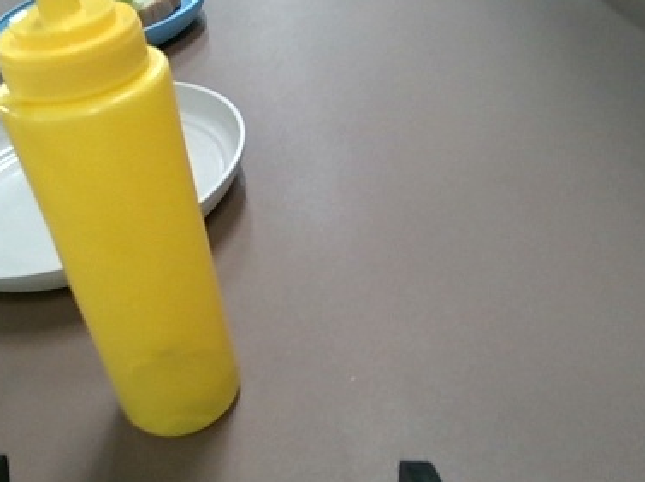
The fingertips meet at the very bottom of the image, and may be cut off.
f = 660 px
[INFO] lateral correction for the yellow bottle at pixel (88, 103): left
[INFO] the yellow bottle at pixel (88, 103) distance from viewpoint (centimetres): 16
